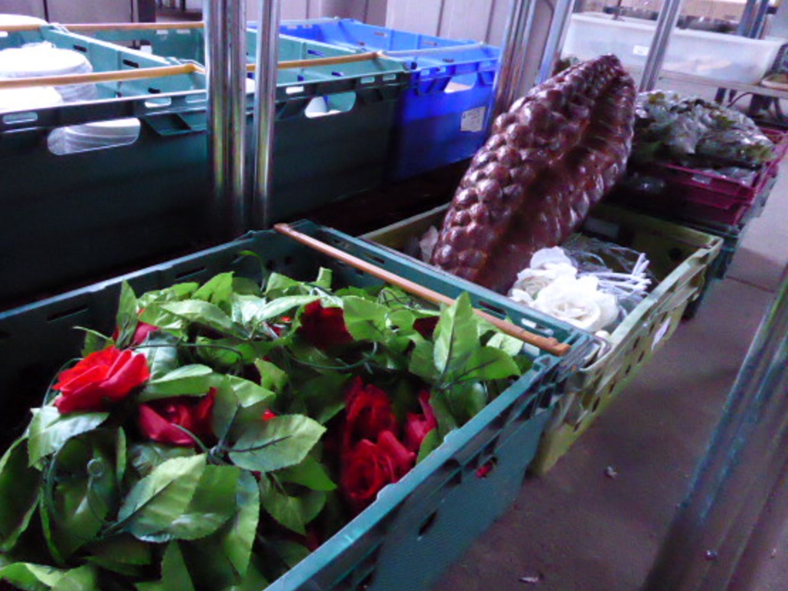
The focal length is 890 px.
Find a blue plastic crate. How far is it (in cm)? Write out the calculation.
Position in the image: (430, 91)
Edge pixels: (324, 18), (484, 140)
Span in the image = sqrt((484 - 324)^2 + (140 - 18)^2) = 201 px
Actual span: about 39.2 cm
Distance = focal length * actual span / span in the image = 890 * 39.2 / 201 = 173.6 cm
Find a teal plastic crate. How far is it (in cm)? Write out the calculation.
Position in the image: (298, 126)
Edge pixels: (98, 31), (388, 159)
Span in the image = sqrt((388 - 98)^2 + (159 - 31)^2) = 317 px
Actual span: about 53.7 cm
Distance = focal length * actual span / span in the image = 890 * 53.7 / 317 = 150.8 cm
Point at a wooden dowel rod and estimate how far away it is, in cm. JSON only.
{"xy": [43, 80], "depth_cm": 122.0}
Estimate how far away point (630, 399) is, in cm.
159.3
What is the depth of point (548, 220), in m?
1.485
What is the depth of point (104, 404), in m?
0.941
